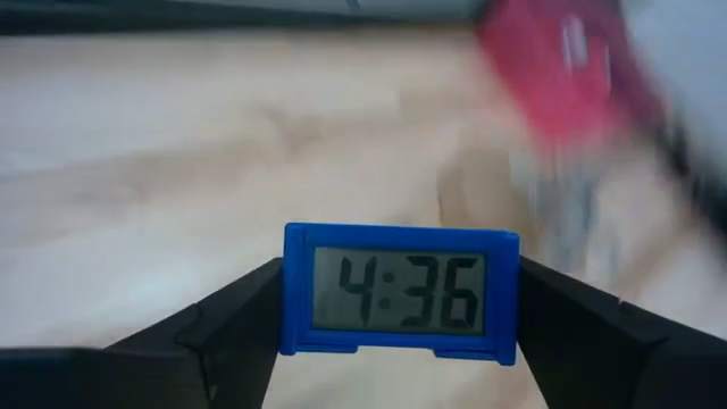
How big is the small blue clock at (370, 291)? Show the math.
Physical span: about 5.8 cm
Edges: (283, 288), (517, 298)
Span in the image = sqrt((517 - 283)^2 + (298 - 288)^2) = 234 px
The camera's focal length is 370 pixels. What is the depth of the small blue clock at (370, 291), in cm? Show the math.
Depth = focal length * physical span / span in the image = 370 * 5.8 / 234 = 9.2 cm
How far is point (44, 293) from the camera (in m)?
0.183
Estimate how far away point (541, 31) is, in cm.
39.8
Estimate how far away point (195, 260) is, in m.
0.218
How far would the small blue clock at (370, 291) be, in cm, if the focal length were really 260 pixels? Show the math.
Depth = focal length * physical span / span in the image = 260 * 5.8 / 234 = 6.4 cm
